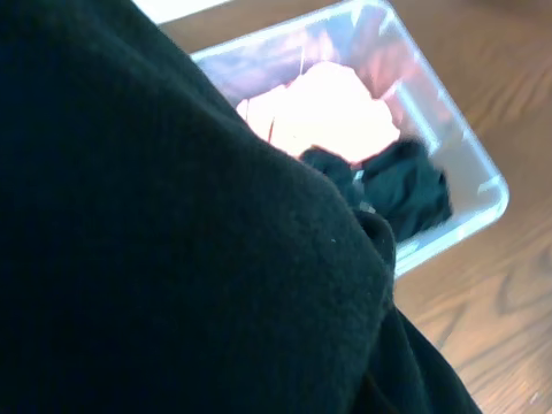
Operator: How far away does the spot at pixel [473, 205] sit from the point where this was shot? Report lengths in cm. Just the number.
Robot: 39.2
Operator: What's the depth of the spot at pixel [296, 101] in this frame? Report lengths in cm. Just the number.
Robot: 45.0
Operator: is the spot at pixel [492, 323] closer than 20 centimetres to the camera
Robot: no
Operator: Please estimate how far the spot at pixel [335, 28] lies from the spot at pixel [492, 323]. Report lengths in cm. Just the number.
Robot: 41.6
Operator: From where this photo was taken, how far away is the spot at pixel [365, 23]? Report lengths in cm. Just the number.
Robot: 42.8
Operator: what is distance of the spot at pixel [327, 120] to the camera
Report lengths in cm. Just the number.
Robot: 44.6
Operator: Compute the depth of the spot at pixel [550, 169] in camera coordinates. Report lengths in cm. Just the number.
Robot: 53.4
Operator: how far away is the spot at pixel [335, 28] from the camera in this shot
Report lengths in cm. Just the number.
Robot: 42.9
